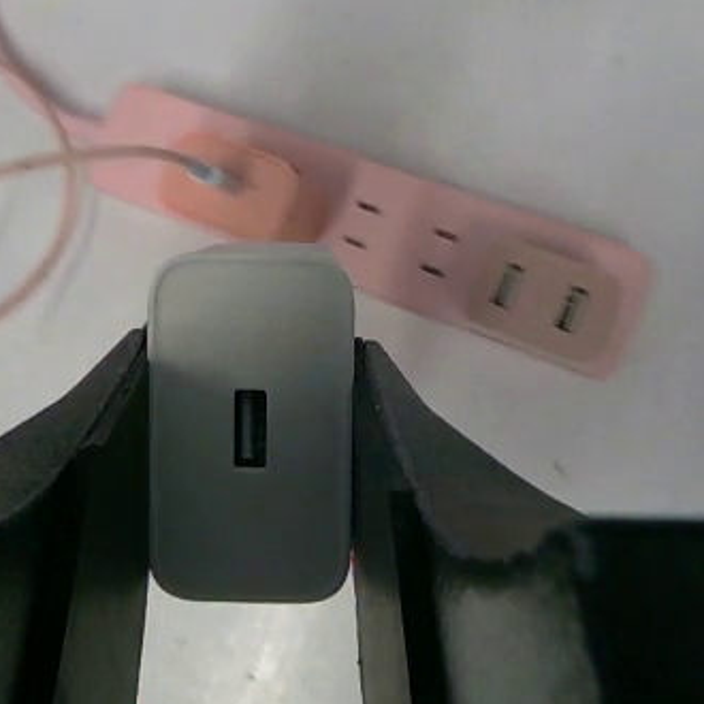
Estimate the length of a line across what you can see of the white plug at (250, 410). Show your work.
Physical size ≈ 5.4 cm
Edge pixels: (250, 246), (250, 600)
Size in the image = 600 - 246 = 354 px
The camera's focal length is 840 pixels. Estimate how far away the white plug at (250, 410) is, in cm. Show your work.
Distance = focal length × physical size / size in the image = 840 × 5.4 / 354 = 12.8 cm
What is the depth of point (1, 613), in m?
0.06
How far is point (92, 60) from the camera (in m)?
0.35
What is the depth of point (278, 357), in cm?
12.6
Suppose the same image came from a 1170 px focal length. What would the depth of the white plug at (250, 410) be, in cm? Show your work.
Distance = focal length × physical size / size in the image = 1170 × 5.4 / 354 = 17.8 cm
